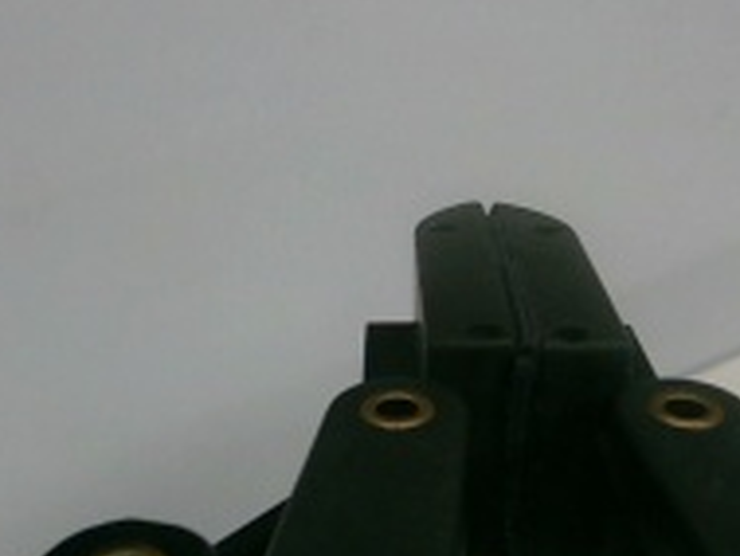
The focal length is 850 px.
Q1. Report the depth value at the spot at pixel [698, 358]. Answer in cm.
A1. About 19.0 centimetres.

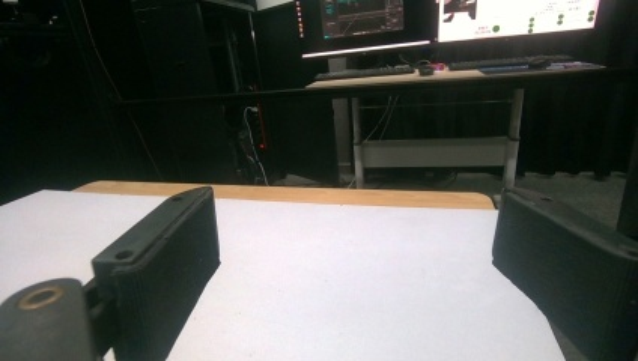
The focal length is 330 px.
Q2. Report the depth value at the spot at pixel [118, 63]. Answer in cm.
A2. About 137.4 centimetres.

